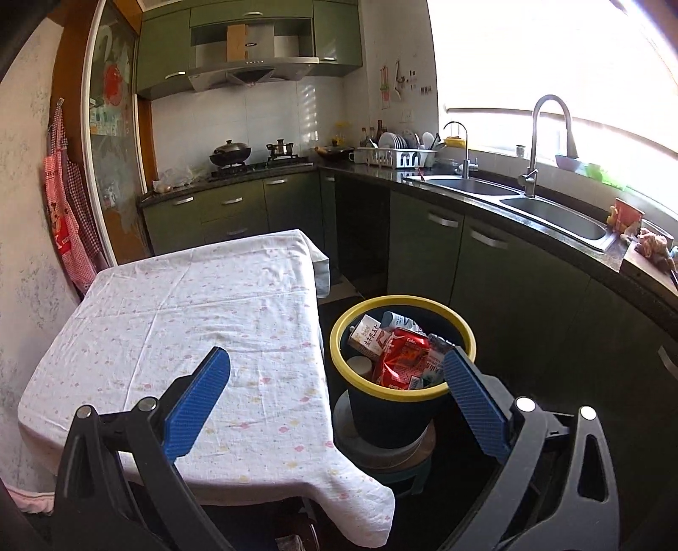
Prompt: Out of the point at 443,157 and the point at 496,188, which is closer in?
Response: point at 496,188

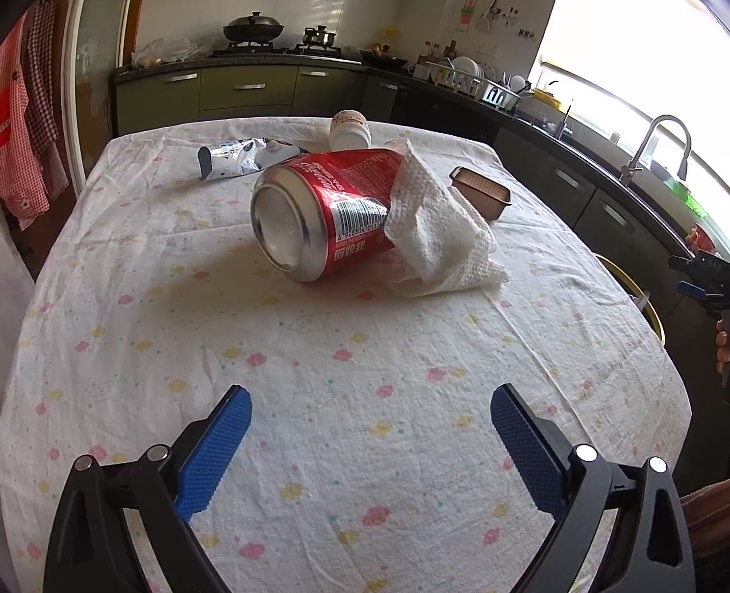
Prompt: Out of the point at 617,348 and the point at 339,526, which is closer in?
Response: point at 339,526

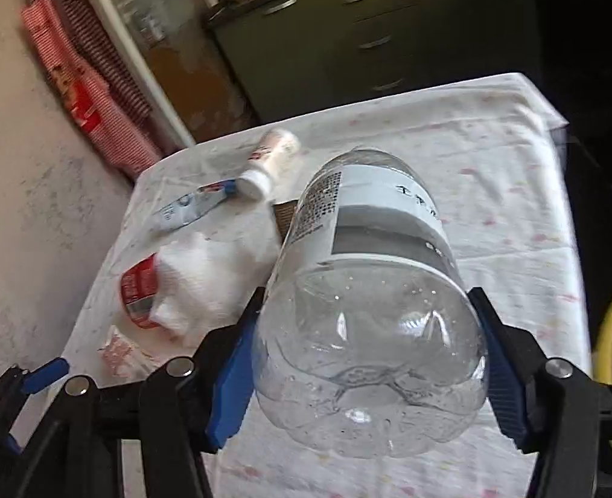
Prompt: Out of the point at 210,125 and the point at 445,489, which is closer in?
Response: point at 445,489

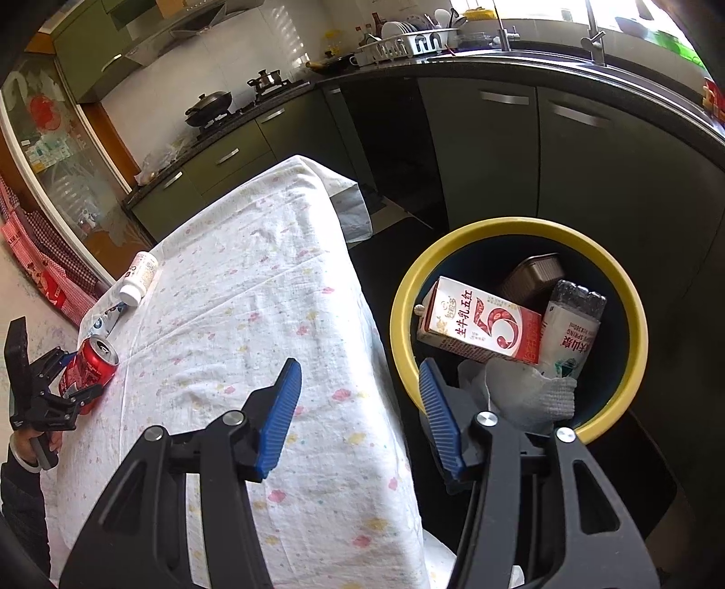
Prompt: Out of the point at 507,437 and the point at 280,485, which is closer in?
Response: point at 507,437

